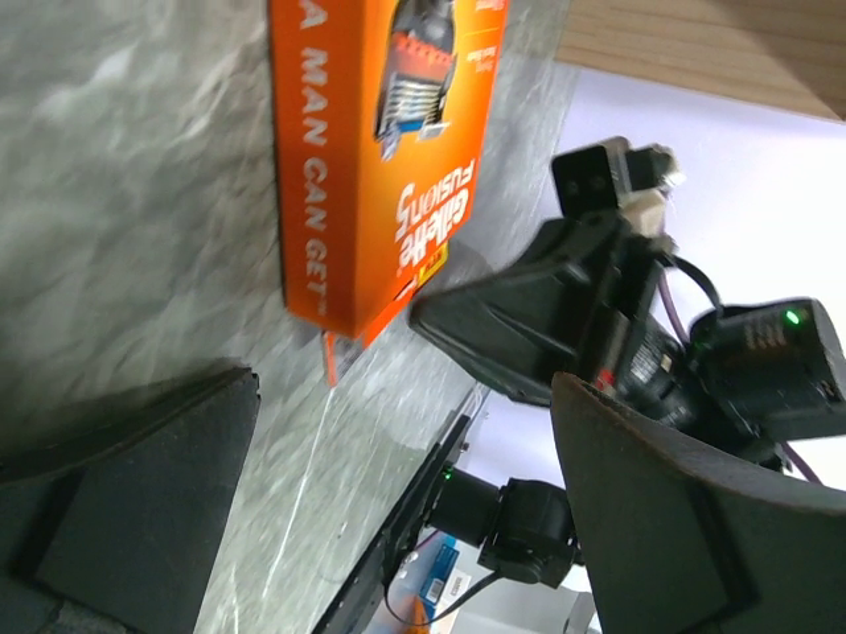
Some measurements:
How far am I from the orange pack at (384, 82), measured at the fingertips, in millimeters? approximately 79 mm
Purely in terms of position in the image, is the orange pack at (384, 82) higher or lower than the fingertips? higher
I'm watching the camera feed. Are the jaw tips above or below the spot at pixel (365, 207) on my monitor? below
